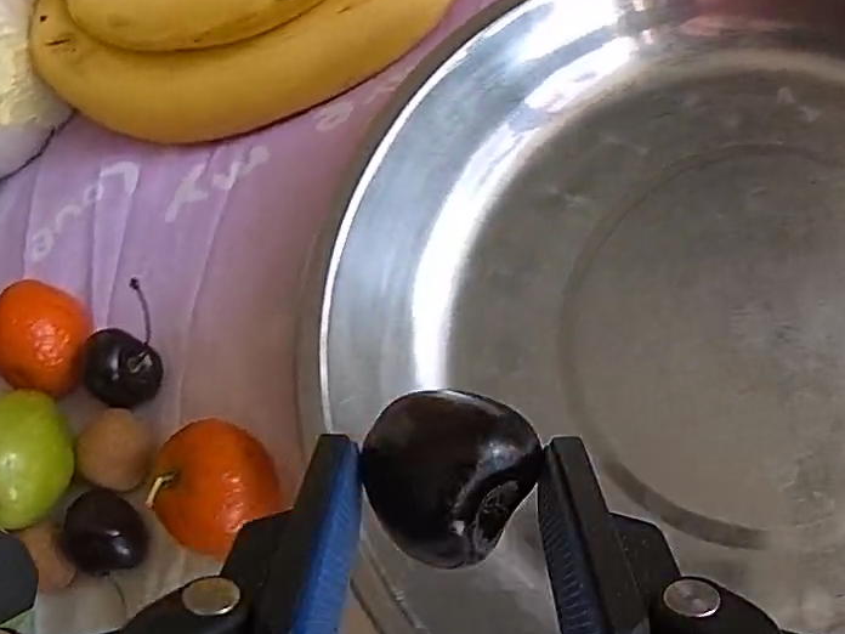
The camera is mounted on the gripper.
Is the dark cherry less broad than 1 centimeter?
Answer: nope
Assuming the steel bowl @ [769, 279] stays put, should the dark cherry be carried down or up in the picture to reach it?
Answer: up
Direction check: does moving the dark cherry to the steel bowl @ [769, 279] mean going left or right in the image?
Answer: right
